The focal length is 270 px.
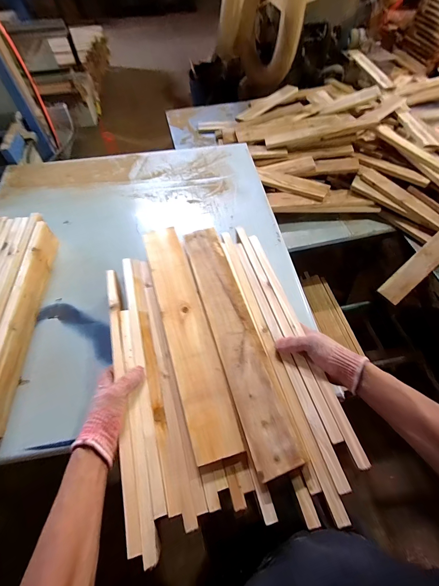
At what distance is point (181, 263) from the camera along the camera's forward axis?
58.9cm

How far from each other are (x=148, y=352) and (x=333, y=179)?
1120 mm

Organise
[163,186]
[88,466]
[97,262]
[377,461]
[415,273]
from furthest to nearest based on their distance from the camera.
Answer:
[377,461] → [415,273] → [163,186] → [97,262] → [88,466]

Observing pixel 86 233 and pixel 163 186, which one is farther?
pixel 163 186

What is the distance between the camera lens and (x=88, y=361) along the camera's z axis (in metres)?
0.584

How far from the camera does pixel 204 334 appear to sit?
510 mm

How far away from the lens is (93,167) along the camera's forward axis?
0.950 m

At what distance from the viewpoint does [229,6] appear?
5.267ft

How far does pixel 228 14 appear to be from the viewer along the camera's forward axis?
5.379ft

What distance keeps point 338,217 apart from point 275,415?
3.161ft

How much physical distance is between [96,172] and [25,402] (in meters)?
0.741

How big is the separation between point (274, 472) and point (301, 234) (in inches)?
34.75

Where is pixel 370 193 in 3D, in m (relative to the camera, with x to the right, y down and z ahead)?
(0.591, -0.389, 1.075)

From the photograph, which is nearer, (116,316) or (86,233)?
(116,316)

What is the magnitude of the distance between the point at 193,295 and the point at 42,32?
2289mm

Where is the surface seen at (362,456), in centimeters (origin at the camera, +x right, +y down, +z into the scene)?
(20.7, 23.8, 39.9)

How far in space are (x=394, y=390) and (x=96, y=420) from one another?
44.3 cm

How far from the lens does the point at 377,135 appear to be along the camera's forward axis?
120.7 cm

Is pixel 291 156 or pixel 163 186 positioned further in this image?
pixel 291 156

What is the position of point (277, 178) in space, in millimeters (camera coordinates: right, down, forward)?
(241, -480, 1148)

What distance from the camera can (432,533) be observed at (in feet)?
3.615

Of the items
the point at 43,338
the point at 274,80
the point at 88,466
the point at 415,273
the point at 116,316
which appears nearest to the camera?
the point at 88,466

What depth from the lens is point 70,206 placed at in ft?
2.779
